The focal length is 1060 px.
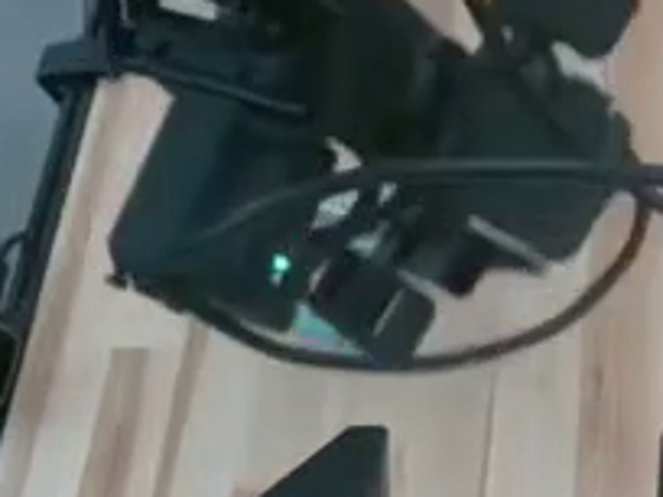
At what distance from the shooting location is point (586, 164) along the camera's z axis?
1.203 ft

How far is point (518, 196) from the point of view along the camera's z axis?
0.383 m

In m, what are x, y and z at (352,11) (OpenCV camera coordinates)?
(0.008, -0.073, 0.330)

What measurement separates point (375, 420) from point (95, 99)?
293mm

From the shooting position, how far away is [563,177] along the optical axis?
369 millimetres

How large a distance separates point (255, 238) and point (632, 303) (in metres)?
0.276

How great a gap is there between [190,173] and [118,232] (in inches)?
1.12

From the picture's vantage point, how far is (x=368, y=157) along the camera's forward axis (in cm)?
38.0

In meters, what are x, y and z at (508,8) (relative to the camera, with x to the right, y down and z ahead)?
(0.073, -0.098, 0.428)

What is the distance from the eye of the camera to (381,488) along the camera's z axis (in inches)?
3.66

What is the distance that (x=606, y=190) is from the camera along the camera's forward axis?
37.4 centimetres

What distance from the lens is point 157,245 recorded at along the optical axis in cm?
32.8

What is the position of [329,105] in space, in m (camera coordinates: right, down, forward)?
(0.000, -0.045, 0.335)

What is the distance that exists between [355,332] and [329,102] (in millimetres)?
118

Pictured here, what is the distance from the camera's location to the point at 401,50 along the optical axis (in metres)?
0.368

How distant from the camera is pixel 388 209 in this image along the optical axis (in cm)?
41.3
